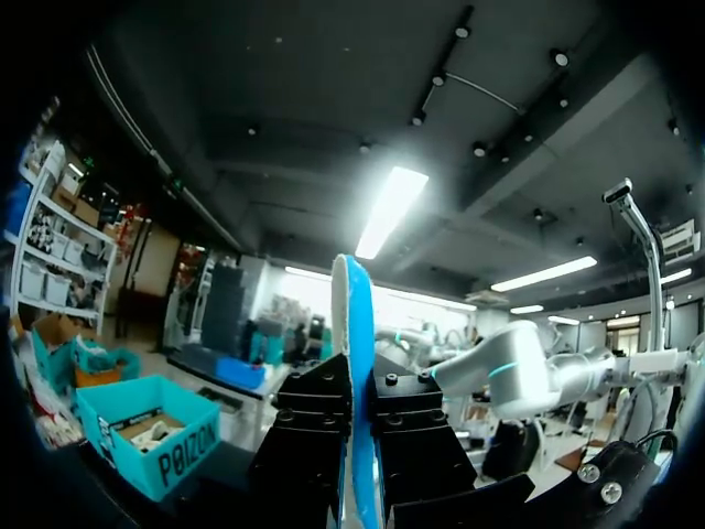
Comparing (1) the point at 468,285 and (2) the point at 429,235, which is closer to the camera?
(2) the point at 429,235

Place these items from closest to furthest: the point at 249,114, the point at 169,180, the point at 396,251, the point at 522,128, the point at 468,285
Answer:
the point at 522,128 → the point at 249,114 → the point at 169,180 → the point at 396,251 → the point at 468,285

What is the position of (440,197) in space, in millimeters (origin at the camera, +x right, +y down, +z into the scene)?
(917, -818, 2426)

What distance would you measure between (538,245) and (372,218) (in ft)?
7.201

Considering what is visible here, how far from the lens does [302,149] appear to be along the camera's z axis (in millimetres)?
2306

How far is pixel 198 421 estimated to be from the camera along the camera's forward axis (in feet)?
1.410

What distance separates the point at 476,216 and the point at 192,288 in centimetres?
454.4

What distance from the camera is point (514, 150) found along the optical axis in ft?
4.537

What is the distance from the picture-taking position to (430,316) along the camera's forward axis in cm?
452.7

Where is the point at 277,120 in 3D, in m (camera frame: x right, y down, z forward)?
(-0.822, -1.512, 1.896)

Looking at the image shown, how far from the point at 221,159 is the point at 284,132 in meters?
0.969

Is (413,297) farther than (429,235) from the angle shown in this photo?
Yes

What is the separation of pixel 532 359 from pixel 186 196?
12.474 feet

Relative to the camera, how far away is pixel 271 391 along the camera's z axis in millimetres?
1370

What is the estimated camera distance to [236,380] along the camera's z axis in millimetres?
1329

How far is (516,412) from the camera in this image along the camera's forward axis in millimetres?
276

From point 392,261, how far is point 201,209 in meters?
3.455

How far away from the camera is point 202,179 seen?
234.1cm

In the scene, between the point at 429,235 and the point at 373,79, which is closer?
the point at 373,79

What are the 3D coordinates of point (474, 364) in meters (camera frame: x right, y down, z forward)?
(0.220, 0.178, 0.380)

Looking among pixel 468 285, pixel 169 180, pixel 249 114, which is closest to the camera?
pixel 249 114

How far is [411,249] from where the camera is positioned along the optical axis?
3585 mm

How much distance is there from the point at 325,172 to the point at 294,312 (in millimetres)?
2809
